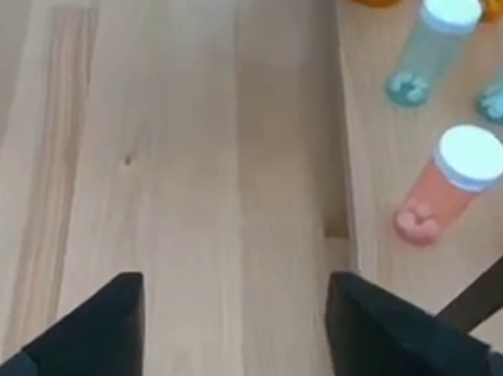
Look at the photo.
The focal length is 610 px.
To grasp the orange bottle at x=470, y=159, the gripper must open about 2.3cm.
